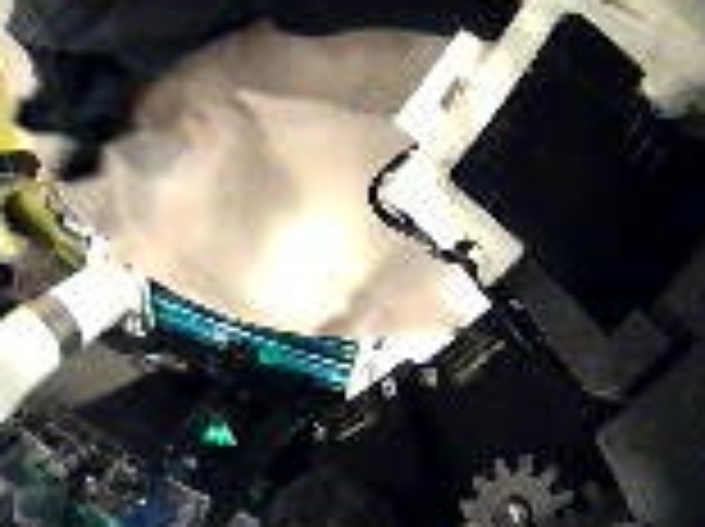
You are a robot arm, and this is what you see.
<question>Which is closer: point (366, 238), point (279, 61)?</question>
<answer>Point (279, 61).</answer>
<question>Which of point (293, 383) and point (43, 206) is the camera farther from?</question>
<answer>Point (43, 206).</answer>
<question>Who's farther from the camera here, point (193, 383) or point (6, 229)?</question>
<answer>Point (6, 229).</answer>
